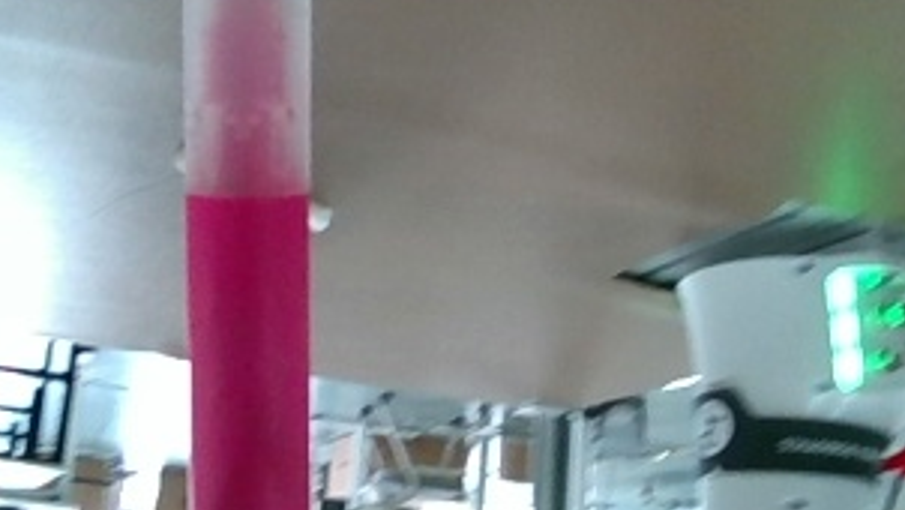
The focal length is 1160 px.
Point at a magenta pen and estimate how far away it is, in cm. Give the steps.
Pixel: (247, 472)
Opposite edges: (192, 415), (308, 418)
Apparent size = sqrt((308 - 192)^2 + (418 - 415)^2) = 116 px
Real size: about 1.4 cm
Depth = focal length * real size / apparent size = 1160 * 1.4 / 116 = 14.0 cm
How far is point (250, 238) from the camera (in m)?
0.14
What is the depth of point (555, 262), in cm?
86.6
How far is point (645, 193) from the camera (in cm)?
70.8
